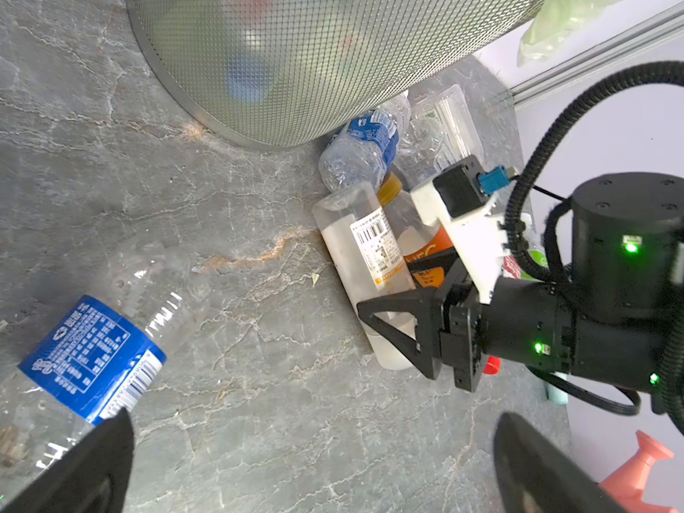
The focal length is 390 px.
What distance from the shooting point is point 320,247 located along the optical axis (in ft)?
1.217

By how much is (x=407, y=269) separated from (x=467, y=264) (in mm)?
90

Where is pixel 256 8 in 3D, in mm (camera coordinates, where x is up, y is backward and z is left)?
(133, -208, 49)

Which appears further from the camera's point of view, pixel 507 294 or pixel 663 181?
pixel 507 294

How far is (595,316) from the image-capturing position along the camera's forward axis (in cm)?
25.5

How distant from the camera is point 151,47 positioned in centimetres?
26.2

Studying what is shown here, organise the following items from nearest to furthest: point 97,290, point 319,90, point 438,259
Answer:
point 97,290 → point 319,90 → point 438,259

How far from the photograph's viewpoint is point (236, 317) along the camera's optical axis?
296mm

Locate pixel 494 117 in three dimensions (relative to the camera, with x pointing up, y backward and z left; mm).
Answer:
(250, -751, -286)

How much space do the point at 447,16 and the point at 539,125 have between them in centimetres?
80.0

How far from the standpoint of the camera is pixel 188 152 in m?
0.288

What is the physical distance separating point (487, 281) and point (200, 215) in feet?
0.706

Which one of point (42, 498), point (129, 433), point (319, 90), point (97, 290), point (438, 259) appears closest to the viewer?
point (42, 498)

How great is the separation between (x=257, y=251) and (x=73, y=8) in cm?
21.2

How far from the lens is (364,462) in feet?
1.198

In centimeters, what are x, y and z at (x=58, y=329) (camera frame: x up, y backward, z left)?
(-3.4, -18.3, 14.1)

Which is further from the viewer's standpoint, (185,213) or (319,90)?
(185,213)

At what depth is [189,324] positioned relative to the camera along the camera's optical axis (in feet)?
0.881

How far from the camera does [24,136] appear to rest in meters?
0.212

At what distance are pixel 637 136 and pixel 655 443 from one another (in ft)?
1.615

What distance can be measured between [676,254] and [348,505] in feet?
0.939

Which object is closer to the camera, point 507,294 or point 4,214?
point 4,214

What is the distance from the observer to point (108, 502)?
0.086m
